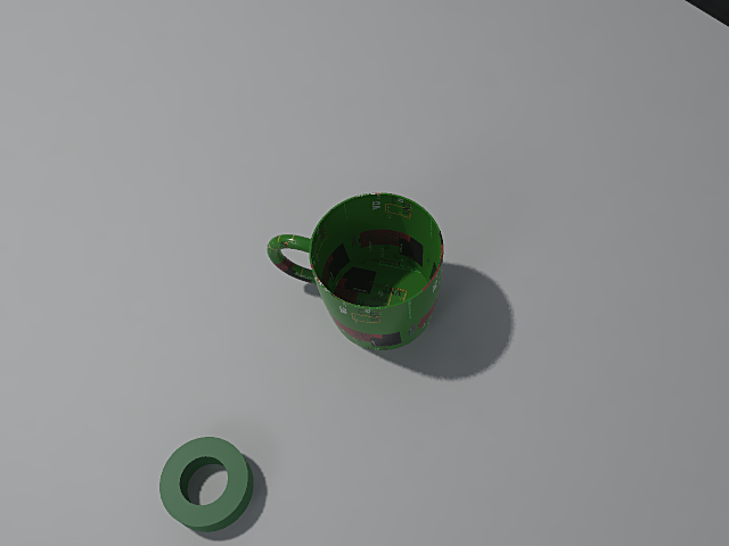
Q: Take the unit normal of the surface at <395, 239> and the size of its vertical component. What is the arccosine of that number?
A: ~85 degrees
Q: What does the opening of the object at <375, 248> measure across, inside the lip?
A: ~86 mm
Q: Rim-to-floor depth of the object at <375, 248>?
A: ~79 mm
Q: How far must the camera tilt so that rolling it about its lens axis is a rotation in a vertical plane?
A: ~61 degrees
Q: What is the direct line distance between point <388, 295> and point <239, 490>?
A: ~178 mm
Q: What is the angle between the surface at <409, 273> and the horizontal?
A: ~1 degree
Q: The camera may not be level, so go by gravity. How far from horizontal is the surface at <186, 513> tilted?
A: ~0 degrees
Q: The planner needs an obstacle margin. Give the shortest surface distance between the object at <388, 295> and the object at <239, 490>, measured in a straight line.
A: ~109 mm
